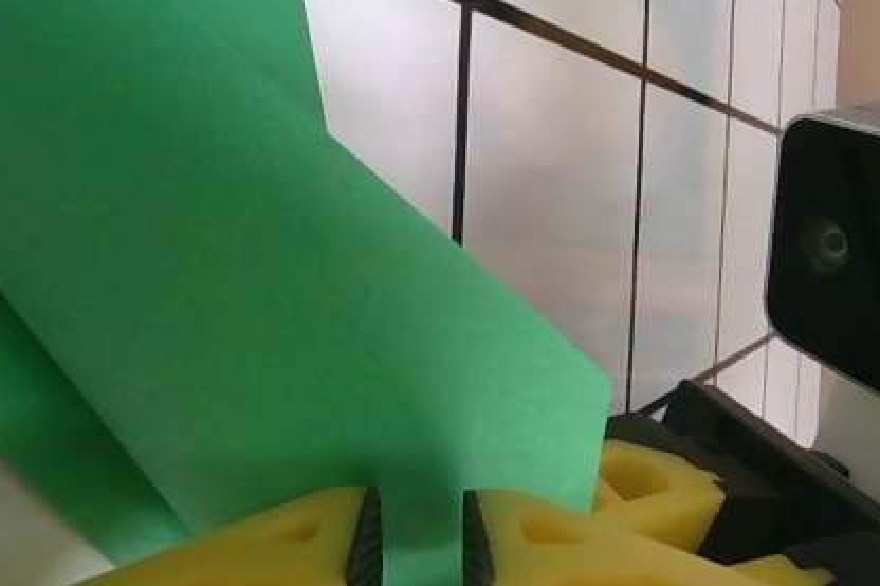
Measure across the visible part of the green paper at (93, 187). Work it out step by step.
True size ≈ 3.1 cm
Opposite edges: (0, 289), (227, 43)
Apparent size = √((227 - 0)² + (289 - 43)²) = 335 px
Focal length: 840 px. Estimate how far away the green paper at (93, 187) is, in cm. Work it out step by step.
Depth = focal length · true size / apparent size = 840 · 3.1 / 335 = 7.8 cm
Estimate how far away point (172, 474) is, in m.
0.088
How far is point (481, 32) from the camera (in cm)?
15.9
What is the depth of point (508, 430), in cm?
9.8
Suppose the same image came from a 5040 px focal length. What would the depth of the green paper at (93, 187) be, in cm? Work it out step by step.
Depth = focal length · true size / apparent size = 5040 · 3.1 / 335 = 46.6 cm
